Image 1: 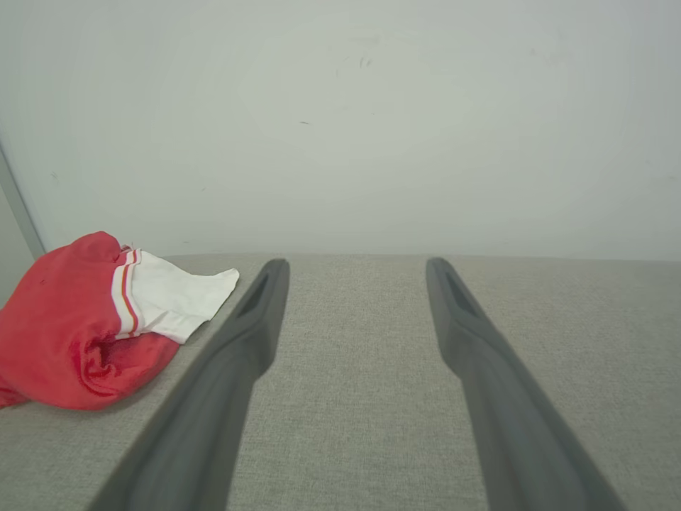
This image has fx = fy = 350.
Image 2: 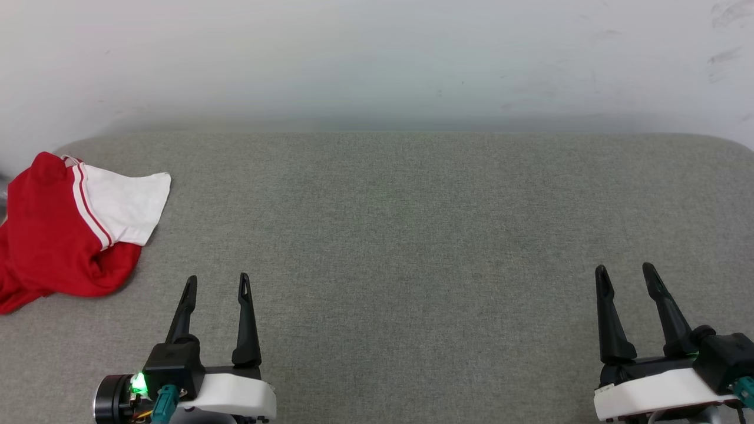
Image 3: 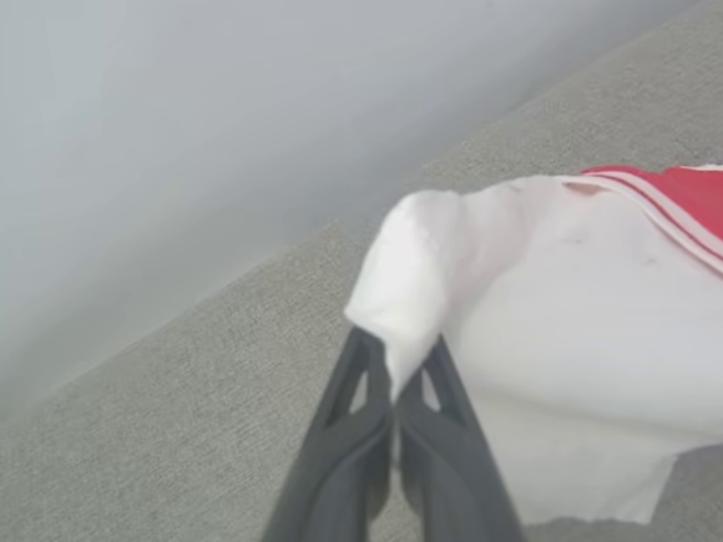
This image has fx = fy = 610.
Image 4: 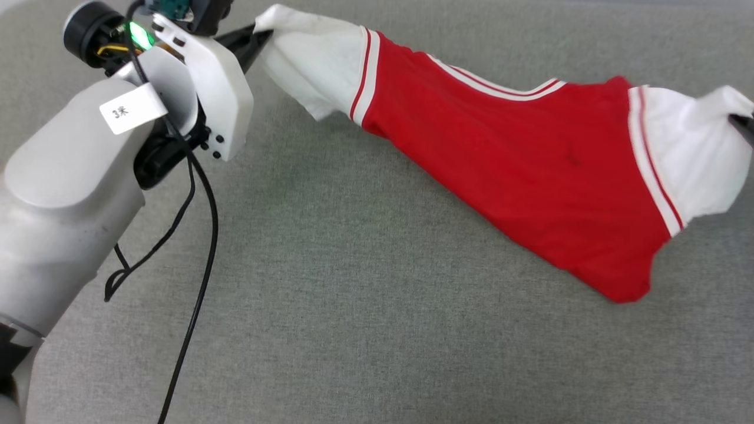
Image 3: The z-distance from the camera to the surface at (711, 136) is 31.1 cm.
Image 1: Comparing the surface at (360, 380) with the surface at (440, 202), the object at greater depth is the surface at (440, 202).
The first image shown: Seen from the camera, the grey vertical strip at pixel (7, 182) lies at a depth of 71.4 cm.
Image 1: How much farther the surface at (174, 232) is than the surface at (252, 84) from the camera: 15.4 cm.
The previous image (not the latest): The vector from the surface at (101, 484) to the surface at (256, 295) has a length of 11.6 cm.
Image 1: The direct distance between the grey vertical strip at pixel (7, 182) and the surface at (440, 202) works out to 86.1 cm.
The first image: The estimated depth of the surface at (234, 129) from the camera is 62.5 cm.
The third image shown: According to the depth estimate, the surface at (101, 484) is 28.6 cm from the camera.
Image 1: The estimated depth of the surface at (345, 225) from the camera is 68.0 cm.
